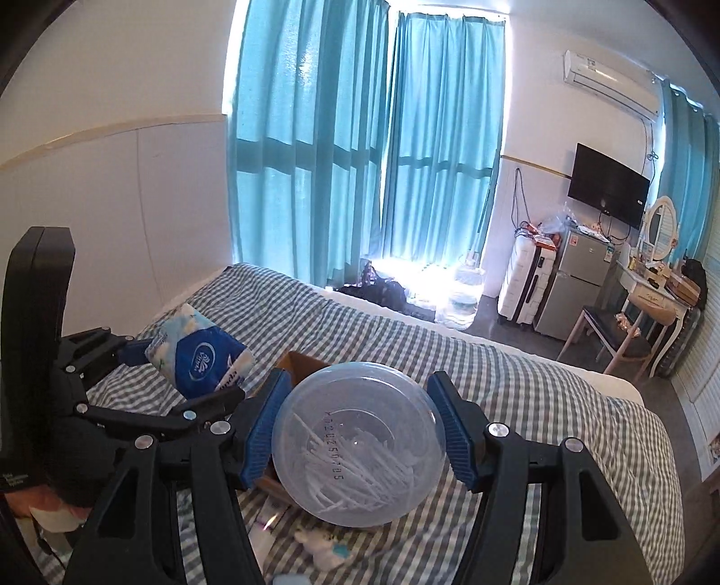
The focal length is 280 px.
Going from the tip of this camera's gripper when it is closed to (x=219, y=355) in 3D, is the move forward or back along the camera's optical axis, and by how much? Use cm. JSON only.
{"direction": "forward", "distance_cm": 2.0}

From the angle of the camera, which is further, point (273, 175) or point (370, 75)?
point (370, 75)

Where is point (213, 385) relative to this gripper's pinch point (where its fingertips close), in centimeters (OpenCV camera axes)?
(-8.6, 1.1, 1.0)

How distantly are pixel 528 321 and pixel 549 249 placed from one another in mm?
546

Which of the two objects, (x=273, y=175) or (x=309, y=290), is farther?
(x=273, y=175)

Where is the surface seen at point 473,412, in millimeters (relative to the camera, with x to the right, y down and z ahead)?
(40, 39, 86)

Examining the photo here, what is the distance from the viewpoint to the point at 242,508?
0.926 ft

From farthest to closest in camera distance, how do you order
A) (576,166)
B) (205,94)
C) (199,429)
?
(576,166) > (205,94) > (199,429)

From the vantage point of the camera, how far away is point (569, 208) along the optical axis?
1.541m

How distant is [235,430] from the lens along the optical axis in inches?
2.94

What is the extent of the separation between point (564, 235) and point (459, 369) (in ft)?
5.305

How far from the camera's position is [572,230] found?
4.459 ft

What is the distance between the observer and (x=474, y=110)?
5.371 feet

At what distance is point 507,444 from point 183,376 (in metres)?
0.168

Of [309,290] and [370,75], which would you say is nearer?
[309,290]

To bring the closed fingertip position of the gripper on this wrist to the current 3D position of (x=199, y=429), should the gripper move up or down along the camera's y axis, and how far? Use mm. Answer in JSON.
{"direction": "down", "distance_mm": 27}

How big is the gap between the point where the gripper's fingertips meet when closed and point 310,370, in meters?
0.293

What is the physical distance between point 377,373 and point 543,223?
7.110 feet

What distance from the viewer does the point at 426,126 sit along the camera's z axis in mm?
1868

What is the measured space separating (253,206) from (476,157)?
172.7 centimetres

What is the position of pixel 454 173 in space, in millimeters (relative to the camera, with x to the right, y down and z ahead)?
(751, -1038, 1963)

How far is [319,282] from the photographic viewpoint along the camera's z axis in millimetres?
1733

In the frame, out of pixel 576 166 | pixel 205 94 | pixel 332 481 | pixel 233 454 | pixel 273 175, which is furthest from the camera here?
pixel 576 166

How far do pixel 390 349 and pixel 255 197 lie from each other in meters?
0.901

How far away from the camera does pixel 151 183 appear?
0.550 m

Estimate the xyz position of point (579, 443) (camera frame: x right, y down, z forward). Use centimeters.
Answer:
(6.9, 4.4, 5.8)

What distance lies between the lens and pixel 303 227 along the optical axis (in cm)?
138.7
